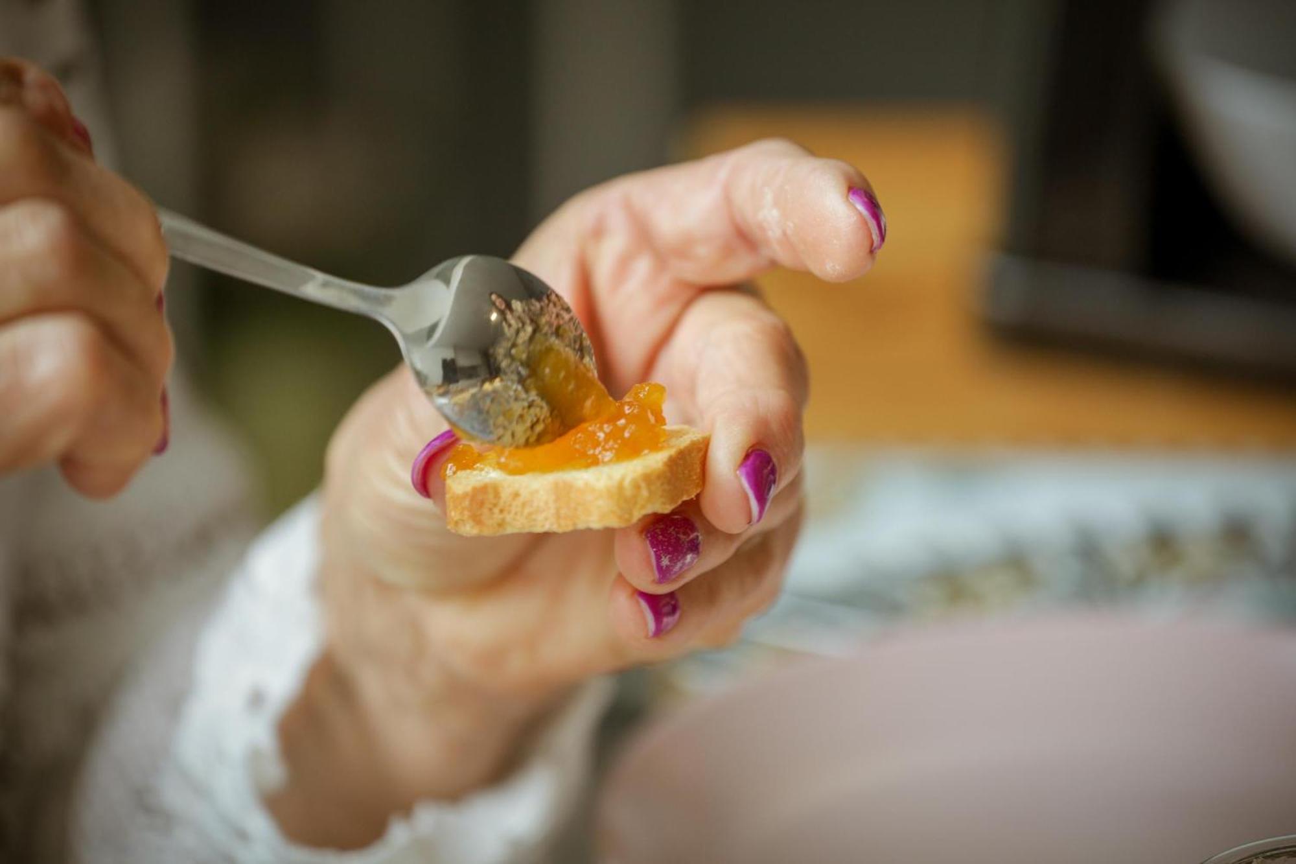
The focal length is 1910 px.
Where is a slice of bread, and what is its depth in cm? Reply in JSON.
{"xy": [578, 490], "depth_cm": 39.4}
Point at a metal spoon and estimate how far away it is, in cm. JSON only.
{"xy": [430, 327], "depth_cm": 39.9}
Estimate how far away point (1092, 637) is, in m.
0.53
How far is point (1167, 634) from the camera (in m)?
0.52
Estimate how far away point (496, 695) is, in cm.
50.9
